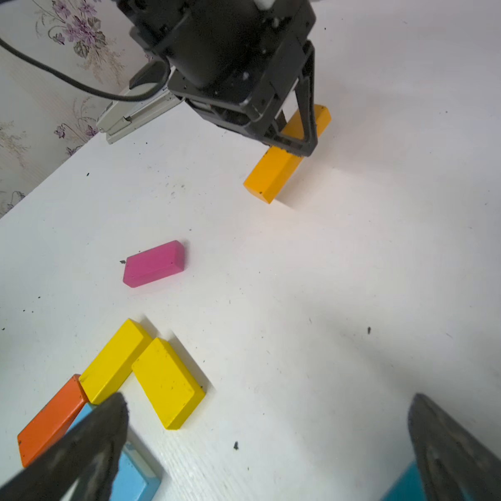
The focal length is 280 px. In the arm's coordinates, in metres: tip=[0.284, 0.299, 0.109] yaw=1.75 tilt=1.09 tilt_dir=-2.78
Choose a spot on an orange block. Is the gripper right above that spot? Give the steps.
Orange block: at (49, 425)
Spot straight below the gripper: (316, 430)
Error right in the picture ≈ -0.213 m
Error up in the picture ≈ 0.005 m
Picture right, in the arm's axes = (cos(yaw), sin(yaw)) = (cos(1.75), sin(1.75)) = (-0.178, 0.984)
Picture up, in the arm's axes = (-sin(yaw), cos(yaw)) = (-0.984, -0.178)
Move = error right · picture right + error up · picture up = -0.213 · (-0.178, 0.984) + 0.005 · (-0.984, -0.178) = (0.033, -0.210) m
New position = tip + move = (0.284, 0.299) + (0.033, -0.210) = (0.317, 0.089) m
Length of the move = √(0.033² + (-0.210)²) = 0.213 m
Lined up (within 0.02 m)? 0.213 ≥ 0.02, so no
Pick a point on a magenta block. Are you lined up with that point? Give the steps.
Magenta block: at (157, 263)
Spot straight below the gripper: (316, 430)
Error right in the picture ≈ -0.139 m
Error up in the picture ≈ 0.132 m
Picture right, in the arm's axes = (cos(yaw), sin(yaw)) = (cos(1.75), sin(1.75)) = (-0.178, 0.984)
Picture up, in the arm's axes = (-sin(yaw), cos(yaw)) = (-0.984, -0.178)
Move = error right · picture right + error up · picture up = -0.139 · (-0.178, 0.984) + 0.132 · (-0.984, -0.178) = (-0.105, -0.160) m
New position = tip + move = (0.284, 0.299) + (-0.105, -0.160) = (0.179, 0.139) m
Length of the move = √((-0.105)² + (-0.160)²) = 0.191 m
Lined up (within 0.02 m)? 0.191 ≥ 0.02, so no
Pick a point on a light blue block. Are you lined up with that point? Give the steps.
Light blue block: at (135, 484)
Spot straight below the gripper: (316, 430)
Error right in the picture ≈ -0.118 m
Error up in the picture ≈ -0.027 m
Picture right, in the arm's axes = (cos(yaw), sin(yaw)) = (cos(1.75), sin(1.75)) = (-0.178, 0.984)
Picture up, in the arm's axes = (-sin(yaw), cos(yaw)) = (-0.984, -0.178)
Move = error right · picture right + error up · picture up = -0.118 · (-0.178, 0.984) + (-0.027) · (-0.984, -0.178) = (0.048, -0.111) m
New position = tip + move = (0.284, 0.299) + (0.048, -0.111) = (0.332, 0.188) m
Length of the move = √(0.048² + (-0.111)²) = 0.121 m
Lined up (within 0.02 m)? 0.121 ≥ 0.02, so no
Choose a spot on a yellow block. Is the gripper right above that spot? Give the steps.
Yellow block: at (174, 393)
Spot straight below the gripper: (316, 430)
Error right in the picture ≈ -0.098 m
Error up in the picture ≈ 0.022 m
Picture right, in the arm's axes = (cos(yaw), sin(yaw)) = (cos(1.75), sin(1.75)) = (-0.178, 0.984)
Picture up, in the arm's axes = (-sin(yaw), cos(yaw)) = (-0.984, -0.178)
Move = error right · picture right + error up · picture up = -0.098 · (-0.178, 0.984) + 0.022 · (-0.984, -0.178) = (-0.004, -0.100) m
New position = tip + move = (0.284, 0.299) + (-0.004, -0.100) = (0.280, 0.199) m
Length of the move = √((-0.004)² + (-0.100)²) = 0.100 m
Lined up (within 0.02 m)? 0.100 ≥ 0.02, so no
